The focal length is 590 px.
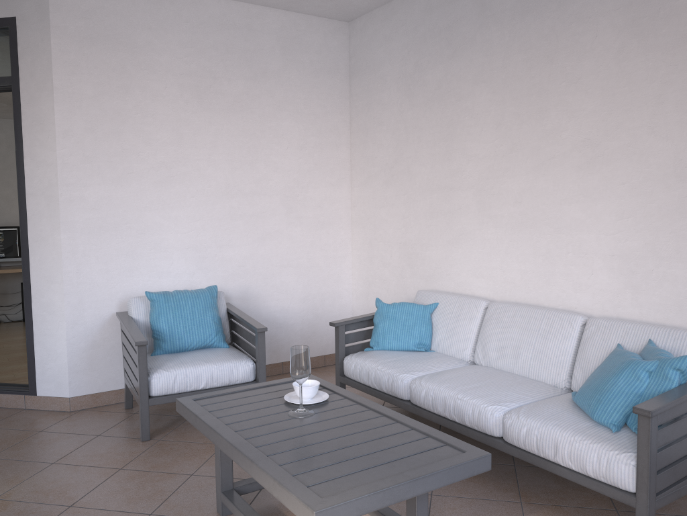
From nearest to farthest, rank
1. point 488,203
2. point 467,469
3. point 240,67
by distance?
point 467,469
point 488,203
point 240,67

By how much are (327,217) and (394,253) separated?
71 centimetres

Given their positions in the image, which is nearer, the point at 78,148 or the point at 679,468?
the point at 679,468

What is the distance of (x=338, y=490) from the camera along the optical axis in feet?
5.96

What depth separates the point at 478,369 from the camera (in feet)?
11.1

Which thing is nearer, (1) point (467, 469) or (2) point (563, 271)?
(1) point (467, 469)

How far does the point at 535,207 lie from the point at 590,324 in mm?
809

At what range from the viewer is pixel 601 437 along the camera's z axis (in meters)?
2.38

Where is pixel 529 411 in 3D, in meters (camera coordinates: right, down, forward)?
(0.84, 0.70, 2.70)

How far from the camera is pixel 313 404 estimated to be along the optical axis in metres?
2.63

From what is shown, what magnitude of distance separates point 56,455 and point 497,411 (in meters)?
2.38

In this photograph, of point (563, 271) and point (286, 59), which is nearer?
point (563, 271)

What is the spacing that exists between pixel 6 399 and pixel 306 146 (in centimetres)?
286

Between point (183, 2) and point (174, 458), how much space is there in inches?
122

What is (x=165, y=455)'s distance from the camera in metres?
3.25

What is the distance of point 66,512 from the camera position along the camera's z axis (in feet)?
8.69

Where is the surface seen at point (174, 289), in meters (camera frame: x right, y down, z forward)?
(-1.23, 0.23, 4.33)

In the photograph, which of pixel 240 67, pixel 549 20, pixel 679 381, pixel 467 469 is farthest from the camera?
pixel 240 67

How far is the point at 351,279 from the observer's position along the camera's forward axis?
5.18 m

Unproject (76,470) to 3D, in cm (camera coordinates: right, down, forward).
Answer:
(-138, 110, 308)

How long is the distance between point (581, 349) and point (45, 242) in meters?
3.35

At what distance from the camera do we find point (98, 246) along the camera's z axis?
13.2ft

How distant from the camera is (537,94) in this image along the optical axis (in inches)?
136
